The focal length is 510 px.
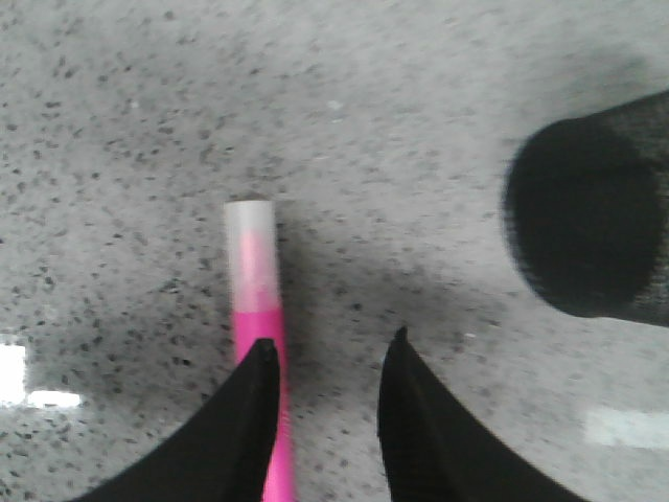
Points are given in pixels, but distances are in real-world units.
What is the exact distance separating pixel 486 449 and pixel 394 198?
124mm

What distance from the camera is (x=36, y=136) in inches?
6.15

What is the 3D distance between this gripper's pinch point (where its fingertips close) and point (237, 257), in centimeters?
6.5

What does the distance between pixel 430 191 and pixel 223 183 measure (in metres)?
0.077

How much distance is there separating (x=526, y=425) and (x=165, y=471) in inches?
6.91

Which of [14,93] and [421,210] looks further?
[421,210]

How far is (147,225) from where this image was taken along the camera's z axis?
0.165m

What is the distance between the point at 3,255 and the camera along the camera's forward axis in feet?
0.500

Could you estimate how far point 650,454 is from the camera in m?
0.223

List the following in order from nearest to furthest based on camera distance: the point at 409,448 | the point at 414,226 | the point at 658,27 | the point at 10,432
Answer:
the point at 409,448
the point at 10,432
the point at 414,226
the point at 658,27

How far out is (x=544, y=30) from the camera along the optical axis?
216 mm

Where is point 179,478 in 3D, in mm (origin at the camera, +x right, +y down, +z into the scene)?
(-19, 30, 64)

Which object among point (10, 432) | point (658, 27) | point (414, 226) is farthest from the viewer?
point (658, 27)

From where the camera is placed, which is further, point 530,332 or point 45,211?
point 530,332

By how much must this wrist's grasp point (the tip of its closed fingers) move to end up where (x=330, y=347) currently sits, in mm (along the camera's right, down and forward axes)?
(-1, 8, 65)

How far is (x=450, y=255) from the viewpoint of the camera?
19.7 cm

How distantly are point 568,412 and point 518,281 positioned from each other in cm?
5.8

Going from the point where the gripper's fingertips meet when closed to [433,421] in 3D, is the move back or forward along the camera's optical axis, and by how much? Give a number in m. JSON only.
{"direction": "back", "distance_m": 0.035}

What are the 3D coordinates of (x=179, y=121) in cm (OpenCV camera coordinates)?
(-5.1, -3.5, 16.9)

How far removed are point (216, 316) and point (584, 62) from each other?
0.184 m

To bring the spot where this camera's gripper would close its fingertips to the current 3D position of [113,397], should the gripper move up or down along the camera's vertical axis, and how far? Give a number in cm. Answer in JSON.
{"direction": "down", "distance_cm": 1.8}

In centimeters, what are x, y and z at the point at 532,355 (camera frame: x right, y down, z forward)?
(7.9, 5.0, 20.7)

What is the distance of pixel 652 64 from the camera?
234mm

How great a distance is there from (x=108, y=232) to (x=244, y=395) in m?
0.097

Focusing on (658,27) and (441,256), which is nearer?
(441,256)

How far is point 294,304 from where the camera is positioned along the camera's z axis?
0.178 metres

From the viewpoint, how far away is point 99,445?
0.158 meters
